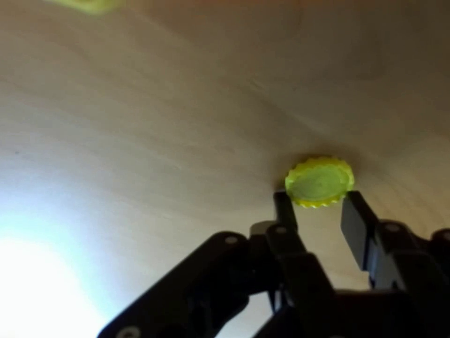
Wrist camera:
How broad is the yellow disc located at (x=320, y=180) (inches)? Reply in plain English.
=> To fit around the yellow disc located at (x=320, y=180), the fingers should spread 1.3 in.
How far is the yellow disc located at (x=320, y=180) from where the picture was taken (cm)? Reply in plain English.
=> The yellow disc located at (x=320, y=180) appears at a camera distance of 15.6 cm.
